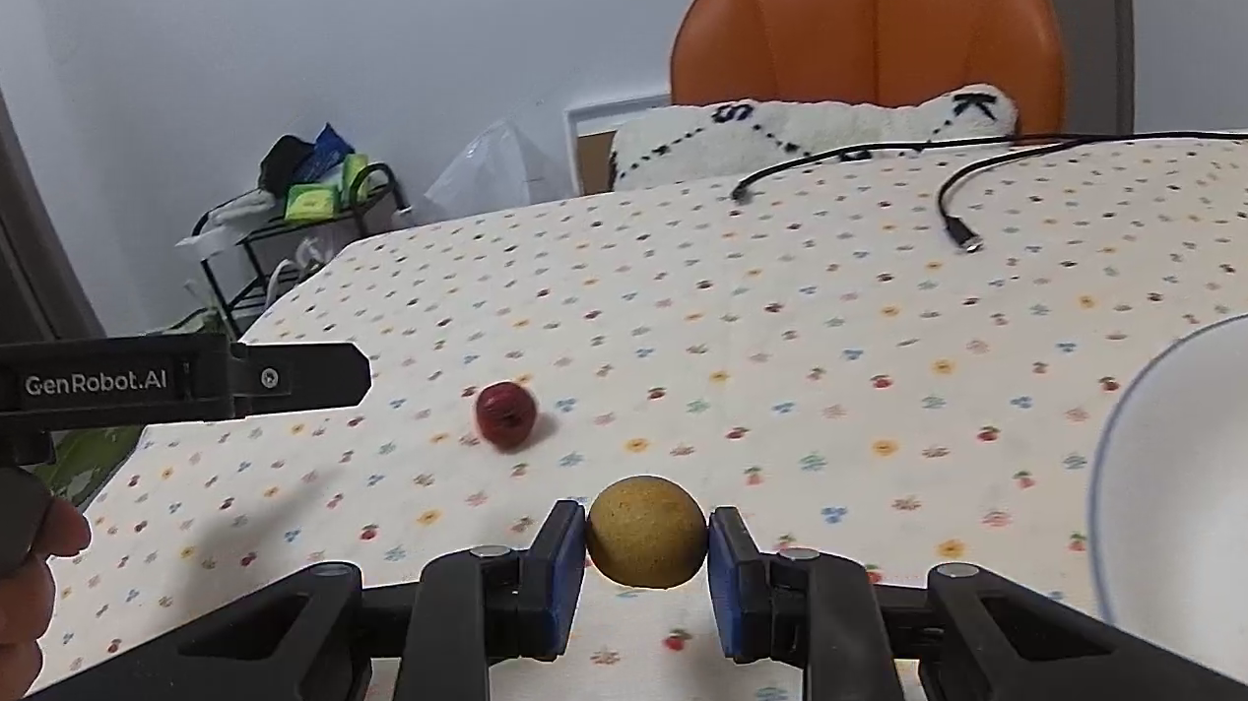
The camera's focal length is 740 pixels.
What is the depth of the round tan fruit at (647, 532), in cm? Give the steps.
Actual span ≈ 2.1 cm
Edges: (647, 476), (647, 588)
Apparent span = 588 - 476 = 112 px
Distance from the camera = focal length * actual span / apparent span = 740 * 2.1 / 112 = 13.9 cm
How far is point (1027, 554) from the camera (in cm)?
18.6
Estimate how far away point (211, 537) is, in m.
0.27
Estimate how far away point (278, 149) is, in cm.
171.5
